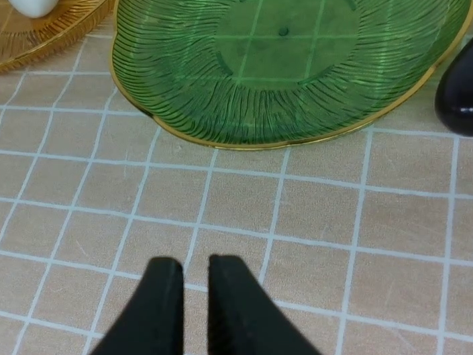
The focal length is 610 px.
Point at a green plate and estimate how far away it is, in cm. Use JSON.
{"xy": [296, 11], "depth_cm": 42.2}
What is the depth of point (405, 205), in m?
0.329
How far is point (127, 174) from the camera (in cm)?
41.8
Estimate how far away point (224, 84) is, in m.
0.410
